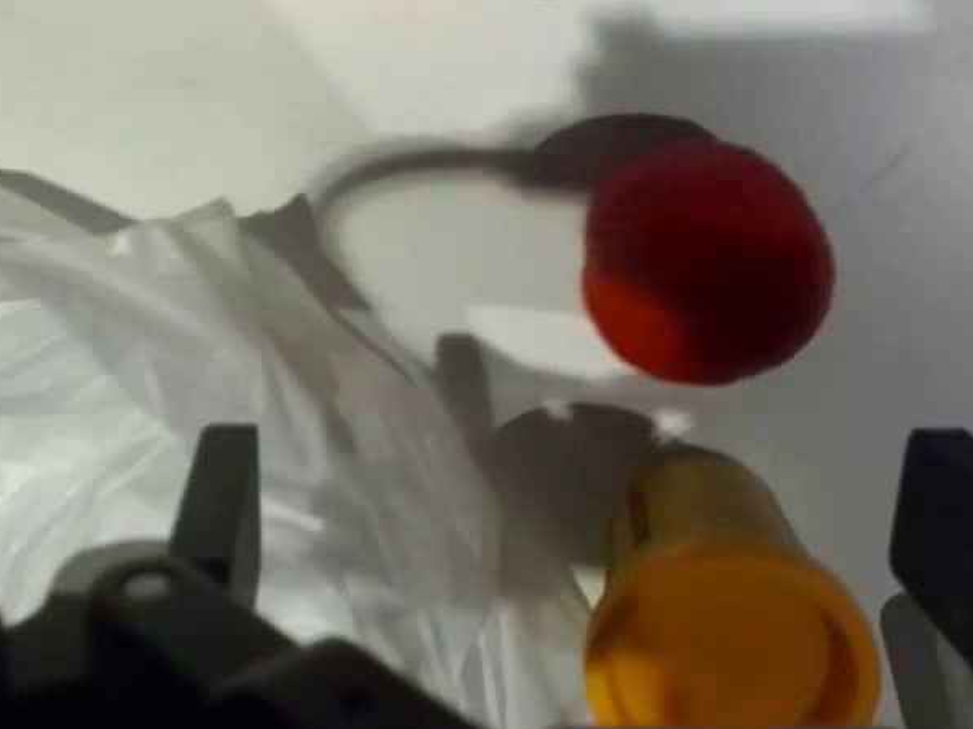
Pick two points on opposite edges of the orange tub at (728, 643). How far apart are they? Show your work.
Actual size ≈ 3.8 cm
Edges: (603, 589), (847, 589)
Apparent size = 847 − 603 = 244 px
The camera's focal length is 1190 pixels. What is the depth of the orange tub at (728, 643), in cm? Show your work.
Depth = focal length × actual size ÷ apparent size = 1190 × 3.8 ÷ 244 = 18.5 cm
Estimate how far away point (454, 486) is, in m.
0.228
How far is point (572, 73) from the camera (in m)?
0.234
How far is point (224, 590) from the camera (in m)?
0.116
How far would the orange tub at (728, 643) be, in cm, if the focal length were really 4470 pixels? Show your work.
Depth = focal length × actual size ÷ apparent size = 4470 × 3.8 ÷ 244 = 69.6 cm
